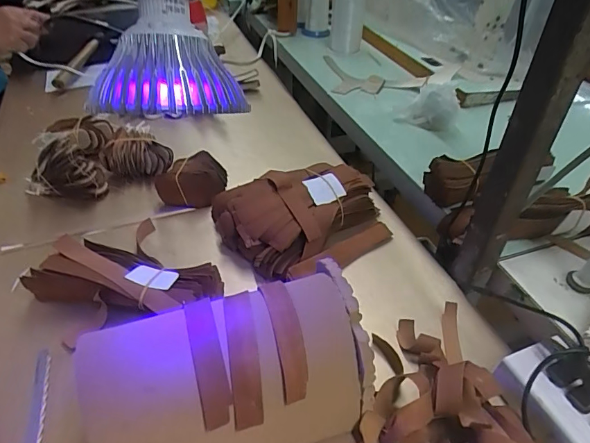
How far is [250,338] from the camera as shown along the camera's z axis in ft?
0.994

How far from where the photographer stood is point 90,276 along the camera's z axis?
433 mm

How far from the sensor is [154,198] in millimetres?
589

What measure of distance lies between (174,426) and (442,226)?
373 mm

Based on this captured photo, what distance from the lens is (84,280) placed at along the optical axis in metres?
0.431

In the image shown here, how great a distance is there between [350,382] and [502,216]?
8.39 inches

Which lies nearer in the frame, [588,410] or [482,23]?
[588,410]

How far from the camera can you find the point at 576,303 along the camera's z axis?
424 mm

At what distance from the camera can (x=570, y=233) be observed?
48.2 cm

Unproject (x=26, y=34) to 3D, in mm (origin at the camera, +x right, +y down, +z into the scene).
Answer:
(-512, -357, 832)

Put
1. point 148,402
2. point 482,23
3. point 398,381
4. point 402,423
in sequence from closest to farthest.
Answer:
1. point 148,402
2. point 402,423
3. point 398,381
4. point 482,23

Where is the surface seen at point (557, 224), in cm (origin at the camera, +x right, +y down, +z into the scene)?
(29.1, 0.3, 46.7)

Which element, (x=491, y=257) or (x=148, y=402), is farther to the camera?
(x=491, y=257)

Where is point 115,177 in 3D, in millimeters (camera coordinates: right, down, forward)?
(-252, -62, 608)

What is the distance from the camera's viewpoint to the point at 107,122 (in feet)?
2.141

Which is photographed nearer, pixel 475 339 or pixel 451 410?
pixel 451 410

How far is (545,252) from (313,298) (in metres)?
0.298

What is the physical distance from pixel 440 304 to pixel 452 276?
4.8 centimetres

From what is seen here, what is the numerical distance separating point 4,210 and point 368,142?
20.66 inches

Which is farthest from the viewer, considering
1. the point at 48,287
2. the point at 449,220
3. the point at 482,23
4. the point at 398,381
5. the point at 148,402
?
the point at 482,23

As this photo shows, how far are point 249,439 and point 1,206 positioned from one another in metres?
0.487

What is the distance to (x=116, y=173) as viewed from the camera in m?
0.609

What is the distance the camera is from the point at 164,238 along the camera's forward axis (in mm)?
529
